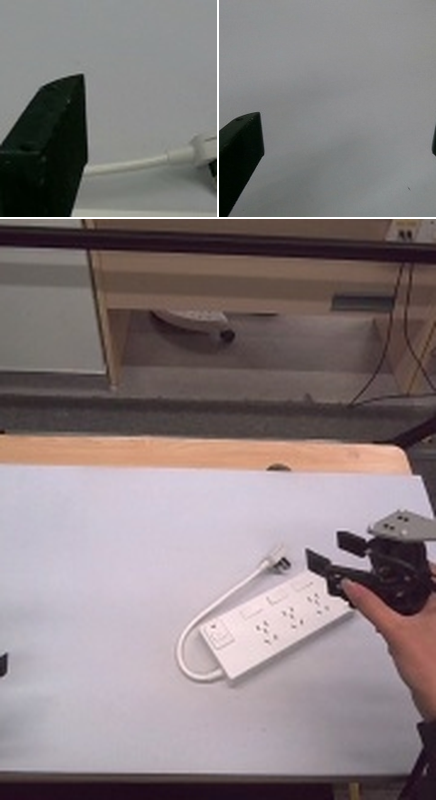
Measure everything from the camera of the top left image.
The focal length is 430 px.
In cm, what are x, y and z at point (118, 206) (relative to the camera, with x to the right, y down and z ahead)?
(0.7, 6.0, 27.6)

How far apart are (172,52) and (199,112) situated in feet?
0.225

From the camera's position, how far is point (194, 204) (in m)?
0.268

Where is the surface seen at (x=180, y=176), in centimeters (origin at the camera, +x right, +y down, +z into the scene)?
(4.7, 4.4, 28.2)

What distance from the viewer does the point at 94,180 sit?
11.43 inches

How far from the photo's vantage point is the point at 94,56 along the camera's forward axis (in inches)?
14.47

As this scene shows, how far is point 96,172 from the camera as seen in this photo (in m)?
0.271

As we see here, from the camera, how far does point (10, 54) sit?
1.261ft

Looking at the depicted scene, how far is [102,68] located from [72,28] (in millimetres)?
62

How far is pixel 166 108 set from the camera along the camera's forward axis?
0.320m

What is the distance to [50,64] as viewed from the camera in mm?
369

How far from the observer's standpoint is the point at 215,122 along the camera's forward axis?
30.5cm

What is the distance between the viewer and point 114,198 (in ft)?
0.919

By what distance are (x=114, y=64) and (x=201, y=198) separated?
13.8 centimetres

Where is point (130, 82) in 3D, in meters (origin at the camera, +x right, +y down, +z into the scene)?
(0.018, -0.021, 0.342)

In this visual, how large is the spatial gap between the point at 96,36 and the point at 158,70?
0.071 m
